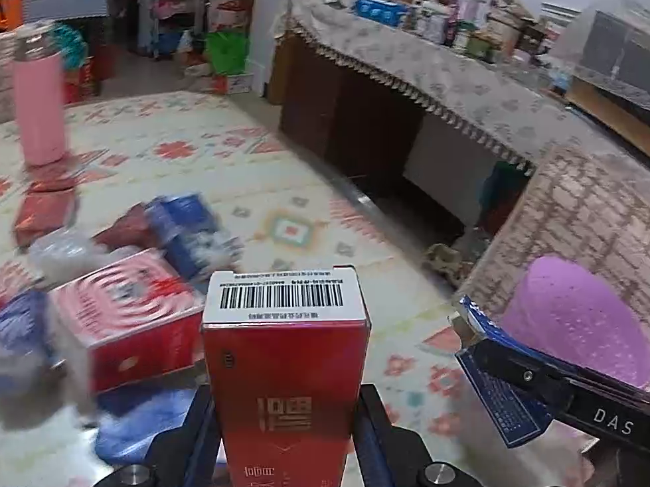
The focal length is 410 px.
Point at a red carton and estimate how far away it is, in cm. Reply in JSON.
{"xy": [284, 341], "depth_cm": 9.1}
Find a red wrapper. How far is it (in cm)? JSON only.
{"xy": [44, 212], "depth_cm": 34.3}
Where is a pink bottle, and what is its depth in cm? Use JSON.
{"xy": [37, 60], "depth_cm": 34.8}
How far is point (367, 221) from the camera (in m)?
0.452
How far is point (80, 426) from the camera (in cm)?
23.3
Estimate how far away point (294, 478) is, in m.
0.125
